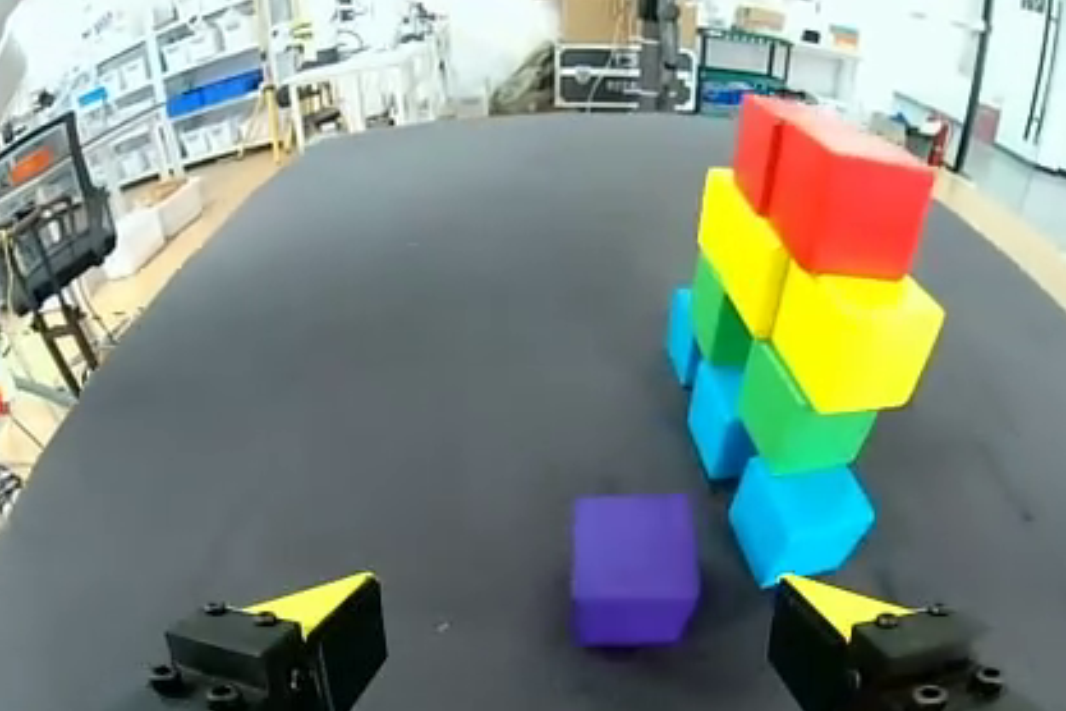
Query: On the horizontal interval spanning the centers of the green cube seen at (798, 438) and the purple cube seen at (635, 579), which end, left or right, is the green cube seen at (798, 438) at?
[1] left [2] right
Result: 2
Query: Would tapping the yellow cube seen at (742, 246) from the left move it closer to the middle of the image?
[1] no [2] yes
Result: 1
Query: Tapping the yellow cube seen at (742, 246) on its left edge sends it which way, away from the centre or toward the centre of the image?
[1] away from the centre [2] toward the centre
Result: 1
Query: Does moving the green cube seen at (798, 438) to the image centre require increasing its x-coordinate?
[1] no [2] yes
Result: 1
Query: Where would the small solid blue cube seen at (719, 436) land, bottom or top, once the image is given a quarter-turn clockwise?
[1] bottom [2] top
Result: 1
